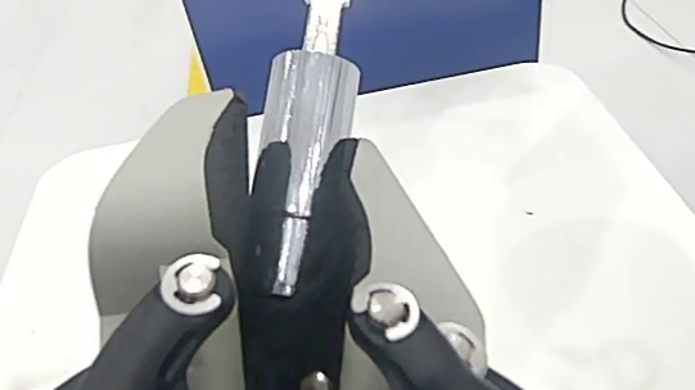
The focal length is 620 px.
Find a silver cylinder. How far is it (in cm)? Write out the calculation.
Pixel: (308, 87)
Edges: (278, 294), (318, 52)
Span in pixels = sqrt((318 - 278)**2 + (294 - 52)**2) = 245 px
Physical span ~ 4.9 cm
Distance from the camera = focal length * physical span / span in pixels = 620 * 4.9 / 245 = 12.4 cm
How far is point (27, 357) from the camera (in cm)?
45.4
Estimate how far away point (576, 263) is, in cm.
46.7
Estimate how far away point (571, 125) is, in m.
0.588
